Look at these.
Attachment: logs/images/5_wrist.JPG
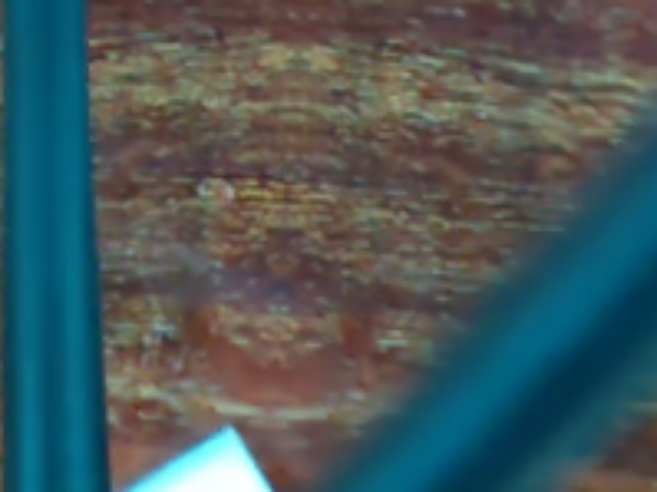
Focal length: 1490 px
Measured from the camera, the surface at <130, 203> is three hundred seventy-nine millimetres away.
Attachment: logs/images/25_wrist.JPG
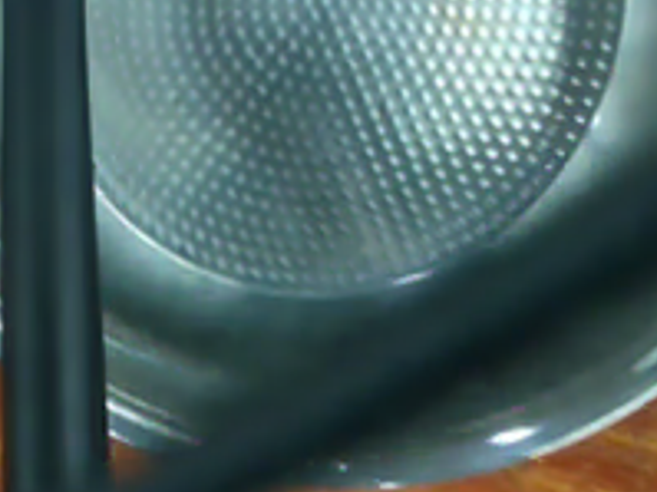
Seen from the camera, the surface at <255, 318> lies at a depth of four hundred ninety-seven millimetres.
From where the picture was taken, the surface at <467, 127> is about five hundred six millimetres away.
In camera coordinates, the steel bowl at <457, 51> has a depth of five hundred four millimetres.
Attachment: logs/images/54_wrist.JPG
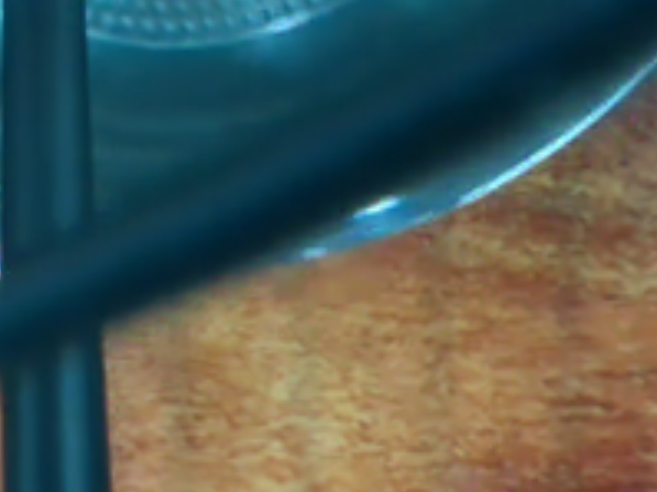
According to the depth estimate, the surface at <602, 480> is four hundred eighty-six millimetres from the camera.
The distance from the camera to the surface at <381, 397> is four hundred seventy-two millimetres.
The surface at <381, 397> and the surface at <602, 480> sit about seventy-four millimetres from each other.
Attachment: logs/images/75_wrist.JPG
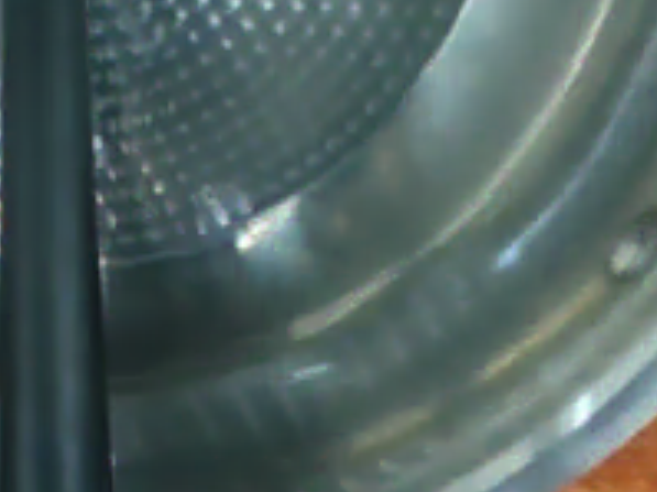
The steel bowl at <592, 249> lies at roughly two hundred ninety-nine millimetres from the camera.
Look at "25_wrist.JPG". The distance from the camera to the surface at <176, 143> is four hundred ninety-nine millimetres.
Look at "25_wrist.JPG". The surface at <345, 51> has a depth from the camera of five hundred millimetres.
